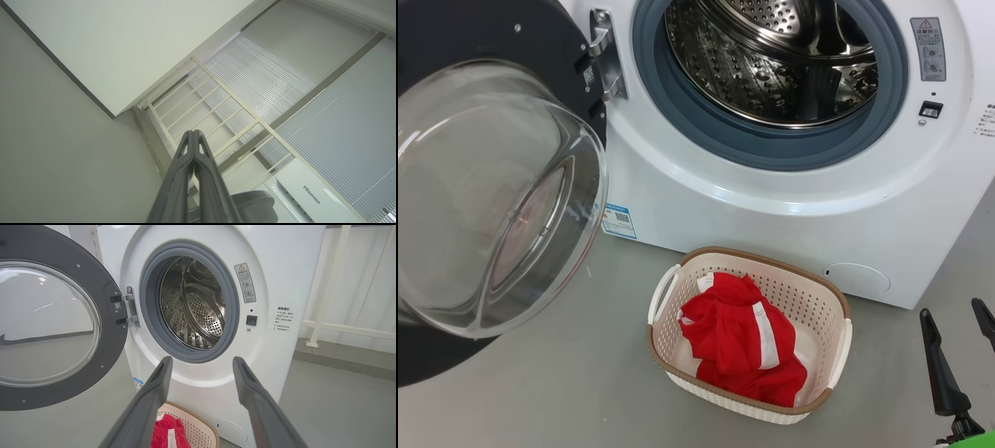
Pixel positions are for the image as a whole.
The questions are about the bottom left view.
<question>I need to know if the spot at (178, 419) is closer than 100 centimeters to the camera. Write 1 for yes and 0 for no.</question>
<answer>1</answer>
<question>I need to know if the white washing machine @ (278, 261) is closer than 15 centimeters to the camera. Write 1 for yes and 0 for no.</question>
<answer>0</answer>
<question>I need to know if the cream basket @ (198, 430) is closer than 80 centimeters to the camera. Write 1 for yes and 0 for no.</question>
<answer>1</answer>
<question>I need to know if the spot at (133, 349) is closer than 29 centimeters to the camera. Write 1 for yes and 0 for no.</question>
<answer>0</answer>
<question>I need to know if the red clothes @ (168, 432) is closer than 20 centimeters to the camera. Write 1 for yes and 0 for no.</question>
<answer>0</answer>
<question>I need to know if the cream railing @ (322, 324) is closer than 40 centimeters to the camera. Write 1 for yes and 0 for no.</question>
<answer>0</answer>
